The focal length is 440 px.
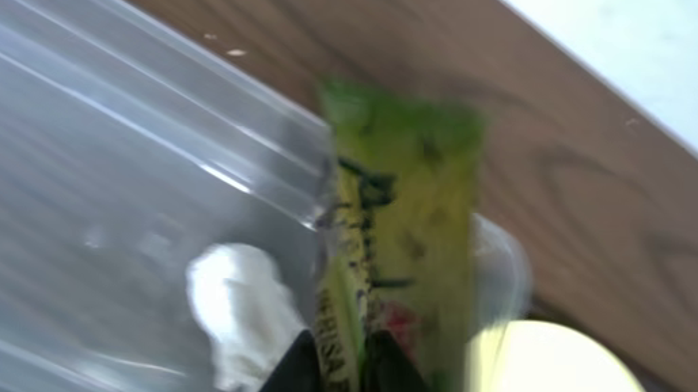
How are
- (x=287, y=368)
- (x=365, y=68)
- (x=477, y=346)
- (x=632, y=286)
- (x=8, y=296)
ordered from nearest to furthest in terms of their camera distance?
(x=287, y=368) < (x=8, y=296) < (x=477, y=346) < (x=365, y=68) < (x=632, y=286)

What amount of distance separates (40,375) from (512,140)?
0.298 metres

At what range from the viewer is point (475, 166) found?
291 millimetres

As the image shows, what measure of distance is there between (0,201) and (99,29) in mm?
103

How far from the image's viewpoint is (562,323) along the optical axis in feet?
0.935

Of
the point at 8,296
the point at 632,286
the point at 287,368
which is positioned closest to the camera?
the point at 287,368

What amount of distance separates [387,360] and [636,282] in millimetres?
308

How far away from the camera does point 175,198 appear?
226 mm

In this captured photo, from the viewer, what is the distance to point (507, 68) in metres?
0.319

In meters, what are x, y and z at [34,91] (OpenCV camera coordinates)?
(-0.158, -0.053, 0.217)

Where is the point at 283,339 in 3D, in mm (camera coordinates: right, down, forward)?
(-33, 71, 217)

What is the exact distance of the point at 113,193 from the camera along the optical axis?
8.54 inches

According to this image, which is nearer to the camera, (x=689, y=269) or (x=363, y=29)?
(x=363, y=29)

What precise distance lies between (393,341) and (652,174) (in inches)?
13.54

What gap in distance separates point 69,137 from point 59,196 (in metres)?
0.030

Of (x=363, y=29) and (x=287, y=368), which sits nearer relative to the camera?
(x=287, y=368)

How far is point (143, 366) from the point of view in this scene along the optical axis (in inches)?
7.97

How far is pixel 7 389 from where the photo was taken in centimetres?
18.4

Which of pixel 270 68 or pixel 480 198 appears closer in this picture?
pixel 270 68

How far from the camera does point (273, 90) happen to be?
0.258m

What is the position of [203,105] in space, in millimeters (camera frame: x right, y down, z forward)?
(-81, -50, 243)

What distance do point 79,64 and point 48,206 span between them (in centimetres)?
7.7

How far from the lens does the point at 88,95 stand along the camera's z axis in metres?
0.224
